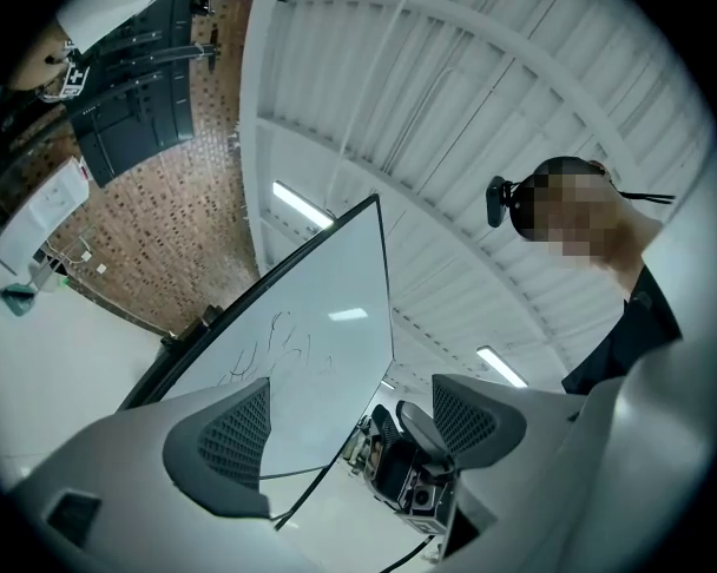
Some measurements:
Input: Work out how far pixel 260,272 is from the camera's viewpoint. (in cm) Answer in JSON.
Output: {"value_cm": 424.1}
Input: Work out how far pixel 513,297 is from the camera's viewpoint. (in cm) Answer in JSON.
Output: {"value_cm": 147.3}
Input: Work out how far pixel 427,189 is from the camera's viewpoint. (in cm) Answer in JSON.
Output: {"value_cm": 147.4}
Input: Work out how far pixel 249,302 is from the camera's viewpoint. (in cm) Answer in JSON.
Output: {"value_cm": 27.0}
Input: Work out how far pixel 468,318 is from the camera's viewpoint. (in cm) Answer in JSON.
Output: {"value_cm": 223.5}
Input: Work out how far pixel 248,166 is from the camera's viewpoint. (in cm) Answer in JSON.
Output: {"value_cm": 191.8}
